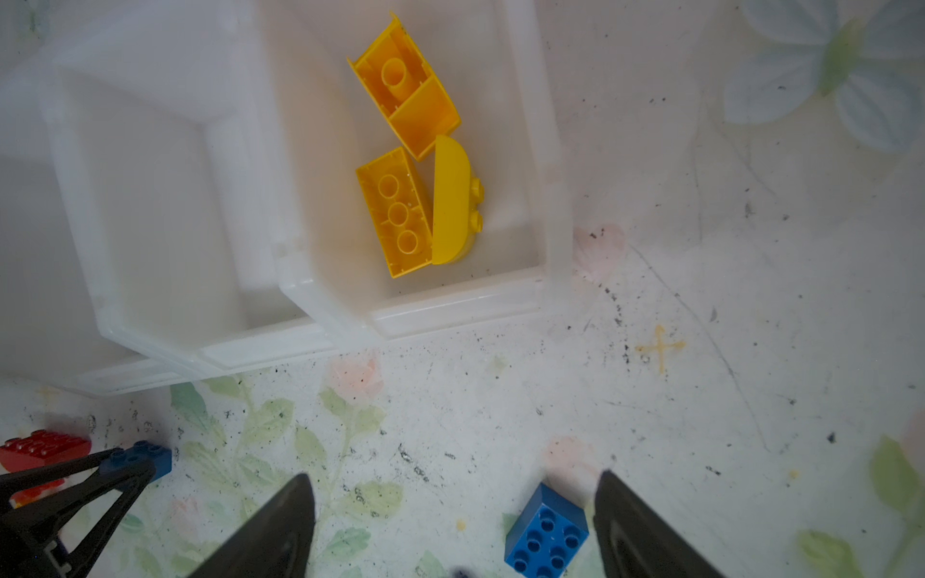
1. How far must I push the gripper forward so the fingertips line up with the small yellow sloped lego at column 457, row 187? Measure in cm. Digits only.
11.4
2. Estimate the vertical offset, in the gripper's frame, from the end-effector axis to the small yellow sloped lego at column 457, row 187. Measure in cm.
6.2 up
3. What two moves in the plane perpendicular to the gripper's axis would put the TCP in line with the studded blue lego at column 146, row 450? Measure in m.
0.270 to the left; 0.145 down
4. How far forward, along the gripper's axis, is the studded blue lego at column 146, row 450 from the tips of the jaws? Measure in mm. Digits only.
132
